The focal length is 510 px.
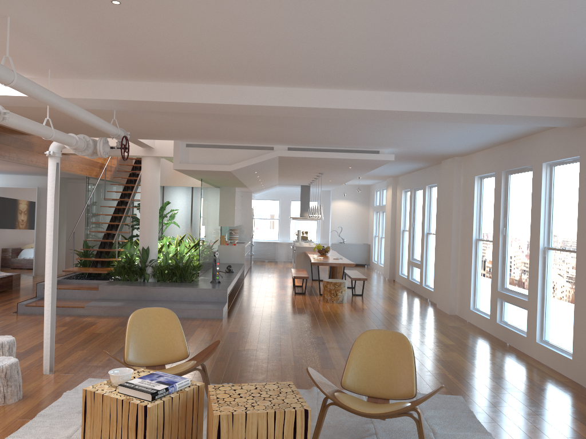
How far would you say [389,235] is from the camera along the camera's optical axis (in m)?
13.5

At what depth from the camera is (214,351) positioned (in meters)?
4.16

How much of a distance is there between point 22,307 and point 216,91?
5.16 metres

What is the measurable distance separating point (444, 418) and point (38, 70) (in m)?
4.50

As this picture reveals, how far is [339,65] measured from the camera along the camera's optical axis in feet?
13.0

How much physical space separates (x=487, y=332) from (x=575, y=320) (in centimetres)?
221

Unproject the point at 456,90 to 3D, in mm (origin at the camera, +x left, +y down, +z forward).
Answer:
(-1481, -1170, 4601)

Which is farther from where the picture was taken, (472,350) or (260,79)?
(472,350)

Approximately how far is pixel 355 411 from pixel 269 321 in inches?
175

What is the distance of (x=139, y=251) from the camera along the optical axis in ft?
29.4

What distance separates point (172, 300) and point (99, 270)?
1684mm

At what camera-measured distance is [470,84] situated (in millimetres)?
4393

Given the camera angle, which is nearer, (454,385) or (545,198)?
(454,385)

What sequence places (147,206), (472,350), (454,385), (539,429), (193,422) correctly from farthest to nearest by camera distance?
1. (147,206)
2. (472,350)
3. (454,385)
4. (539,429)
5. (193,422)

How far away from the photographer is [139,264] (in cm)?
897

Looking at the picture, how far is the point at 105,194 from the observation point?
1087 cm

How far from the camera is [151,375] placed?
324 cm

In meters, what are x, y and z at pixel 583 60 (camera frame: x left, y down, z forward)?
(-2.08, -1.14, 3.64)

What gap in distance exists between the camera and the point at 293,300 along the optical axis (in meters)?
9.65

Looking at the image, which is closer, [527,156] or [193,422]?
[193,422]

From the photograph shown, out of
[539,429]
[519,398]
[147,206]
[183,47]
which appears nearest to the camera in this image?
[183,47]

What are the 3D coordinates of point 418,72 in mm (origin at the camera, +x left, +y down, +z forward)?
(-1011, -1182, 4085)

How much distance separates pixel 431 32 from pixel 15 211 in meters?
11.5
